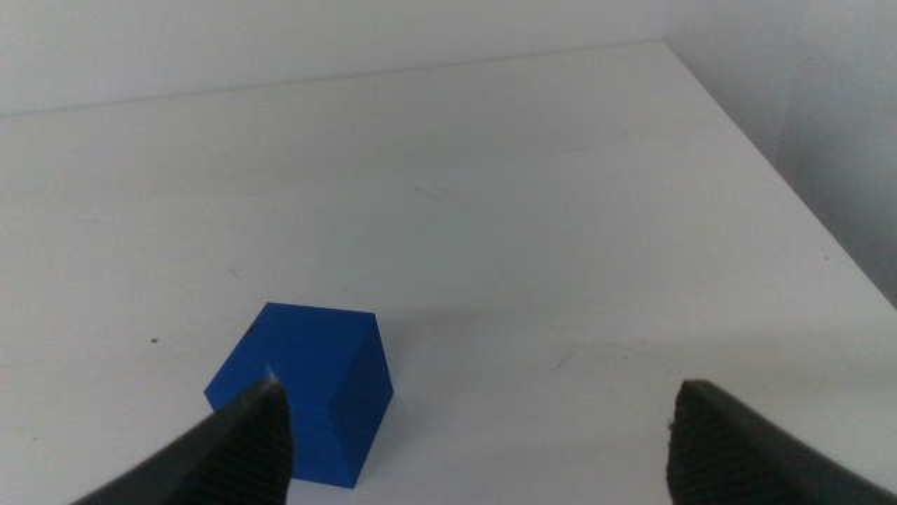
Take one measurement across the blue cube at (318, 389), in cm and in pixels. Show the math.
Physical span ≈ 6.7 cm
Opposite edges: (231, 353), (381, 416)
Apparent span = sqrt((381 - 231)^2 + (416 - 353)^2) = 163 px
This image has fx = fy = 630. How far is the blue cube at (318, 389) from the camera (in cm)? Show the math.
Depth = focal length * physical span / apparent span = 630 * 6.7 / 163 = 25.9 cm
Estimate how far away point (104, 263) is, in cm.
39.7
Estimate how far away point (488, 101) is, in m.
0.524
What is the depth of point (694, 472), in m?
0.108
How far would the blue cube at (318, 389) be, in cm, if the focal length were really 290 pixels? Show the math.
Depth = focal length * physical span / apparent span = 290 * 6.7 / 163 = 11.9 cm
